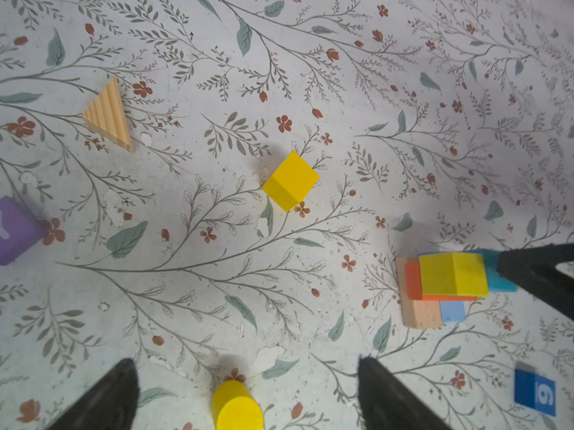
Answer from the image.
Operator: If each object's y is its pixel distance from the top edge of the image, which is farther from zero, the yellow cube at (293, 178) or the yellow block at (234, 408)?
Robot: the yellow block
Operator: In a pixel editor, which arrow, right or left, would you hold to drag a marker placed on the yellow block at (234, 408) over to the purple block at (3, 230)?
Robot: left
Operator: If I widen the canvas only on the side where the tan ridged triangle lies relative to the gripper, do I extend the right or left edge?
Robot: left
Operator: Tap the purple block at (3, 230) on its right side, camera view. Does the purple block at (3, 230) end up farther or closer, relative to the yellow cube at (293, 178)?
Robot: farther
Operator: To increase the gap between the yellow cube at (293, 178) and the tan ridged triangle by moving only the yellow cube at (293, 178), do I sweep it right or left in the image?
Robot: right
